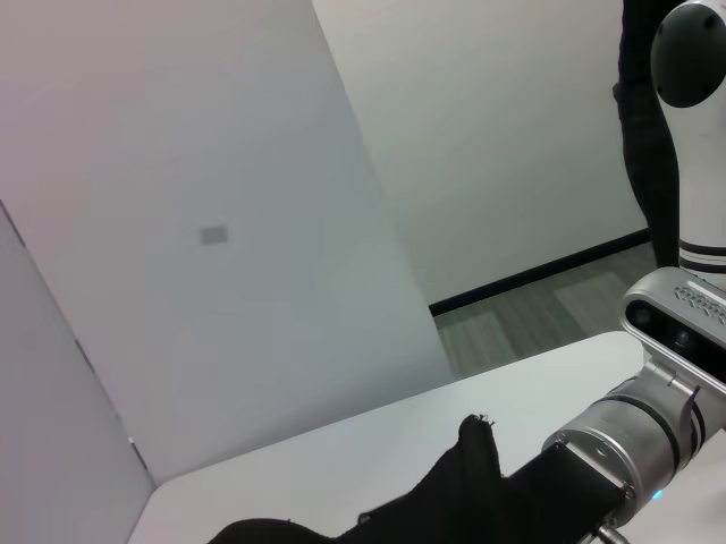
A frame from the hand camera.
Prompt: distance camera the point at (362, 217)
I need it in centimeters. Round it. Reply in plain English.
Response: The estimated depth of the point at (362, 217) from the camera is 80 cm.

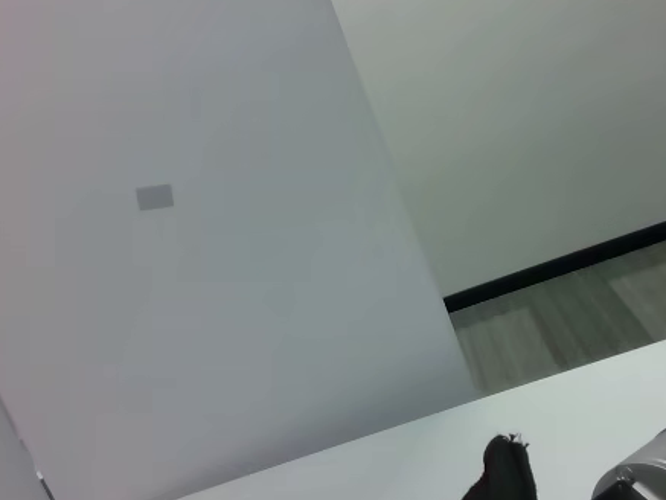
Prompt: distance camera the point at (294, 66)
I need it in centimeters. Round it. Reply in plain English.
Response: The estimated depth of the point at (294, 66) from the camera is 77 cm.

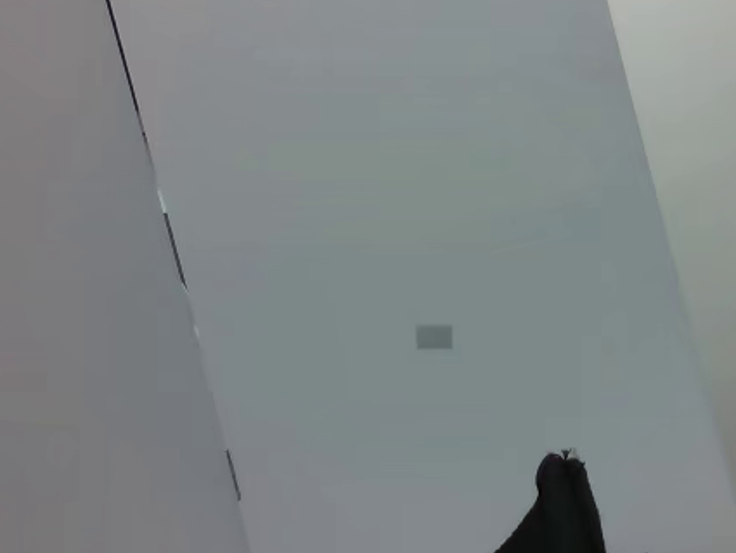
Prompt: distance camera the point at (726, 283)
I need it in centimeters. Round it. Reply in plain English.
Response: The estimated depth of the point at (726, 283) from the camera is 243 cm.

